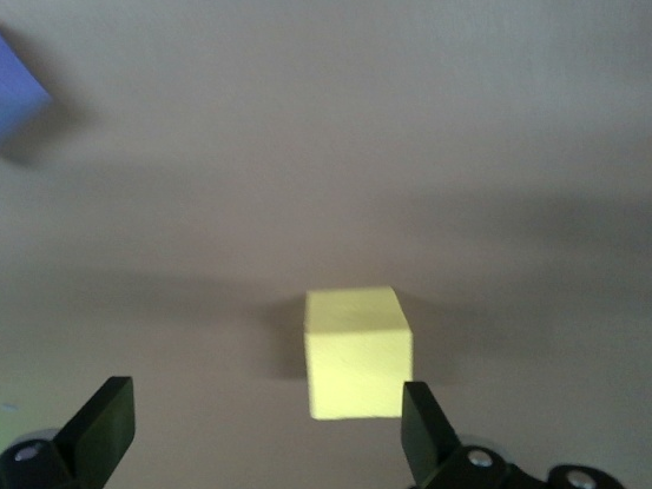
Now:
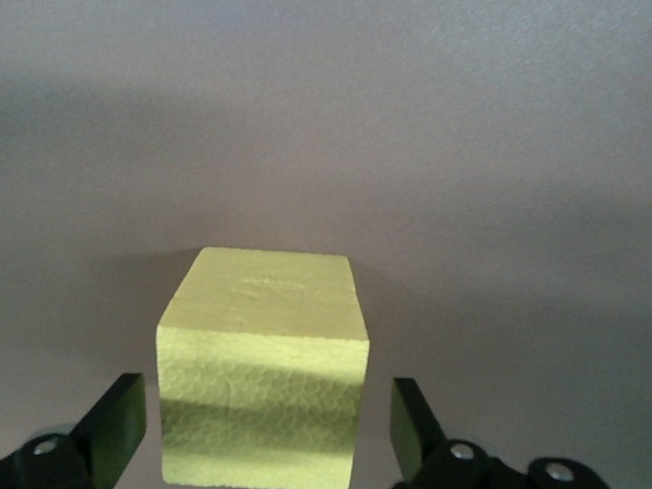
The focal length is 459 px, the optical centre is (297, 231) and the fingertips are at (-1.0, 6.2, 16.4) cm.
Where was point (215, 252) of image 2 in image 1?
[313, 292]
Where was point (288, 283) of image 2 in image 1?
[361, 305]
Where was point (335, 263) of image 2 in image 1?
[384, 290]
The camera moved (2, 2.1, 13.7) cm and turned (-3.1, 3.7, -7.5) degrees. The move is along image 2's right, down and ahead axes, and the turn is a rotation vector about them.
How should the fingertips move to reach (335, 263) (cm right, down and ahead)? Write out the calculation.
Match in image 1: (384, 290)
Lens distortion: small, but the parallax is too slight for a reliable depth
Estimated depth ≈ 17.2 cm
Right of the camera = (x − centre x) × depth ÷ focal length = (335 − 297) × 17.2 ÷ 459 = 1.4 cm
Down from the camera = (y − centre y) × depth ÷ focal length = (263 − 231) × 17.2 ÷ 459 = 1.2 cm
Offset = (right, down, depth) − fingertips = (1.4, 1.2, 17.2) − (-1.0, 6.2, 16.4) = (2.4, -5.0, 0.8) cm
Would closing now pinch that exact spot? no
